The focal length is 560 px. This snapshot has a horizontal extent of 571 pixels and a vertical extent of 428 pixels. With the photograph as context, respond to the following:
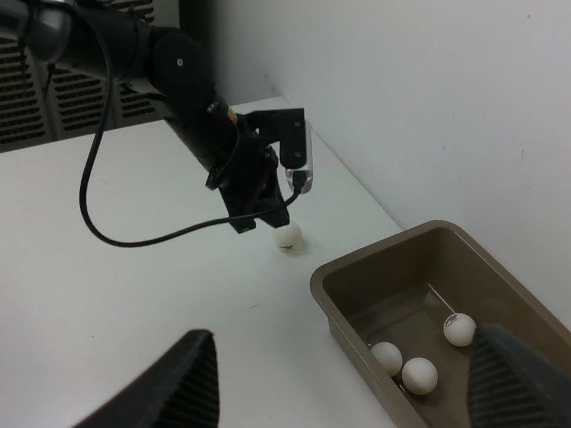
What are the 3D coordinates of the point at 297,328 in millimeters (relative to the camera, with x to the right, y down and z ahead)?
(15, 142, 689)

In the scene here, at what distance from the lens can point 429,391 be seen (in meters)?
0.630

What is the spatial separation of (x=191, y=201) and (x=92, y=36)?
411 mm

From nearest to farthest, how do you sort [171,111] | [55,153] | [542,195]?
[171,111], [542,195], [55,153]

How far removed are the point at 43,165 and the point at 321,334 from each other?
1.572ft

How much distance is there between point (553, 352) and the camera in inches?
24.41

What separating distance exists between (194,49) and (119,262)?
35.0 cm

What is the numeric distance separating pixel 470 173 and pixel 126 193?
480mm

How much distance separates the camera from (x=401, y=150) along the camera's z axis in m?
0.791

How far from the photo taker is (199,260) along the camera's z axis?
75.0 cm

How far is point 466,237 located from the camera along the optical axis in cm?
70.3

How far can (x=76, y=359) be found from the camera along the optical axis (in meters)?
0.634

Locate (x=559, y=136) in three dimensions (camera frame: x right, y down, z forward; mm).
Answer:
(283, -81, 562)

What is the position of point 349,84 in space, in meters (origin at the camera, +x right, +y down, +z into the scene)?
(0.098, -0.199, 0.854)

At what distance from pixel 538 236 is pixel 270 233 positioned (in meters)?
0.357

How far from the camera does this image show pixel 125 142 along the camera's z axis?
35.56 inches

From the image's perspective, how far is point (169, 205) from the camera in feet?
2.680

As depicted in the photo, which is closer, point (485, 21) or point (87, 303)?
point (485, 21)

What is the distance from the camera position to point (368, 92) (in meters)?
0.820

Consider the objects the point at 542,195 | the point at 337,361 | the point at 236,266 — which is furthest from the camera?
the point at 236,266

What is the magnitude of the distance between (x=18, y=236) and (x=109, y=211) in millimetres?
115

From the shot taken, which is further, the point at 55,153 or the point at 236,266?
the point at 55,153

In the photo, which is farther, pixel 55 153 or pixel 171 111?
pixel 55 153
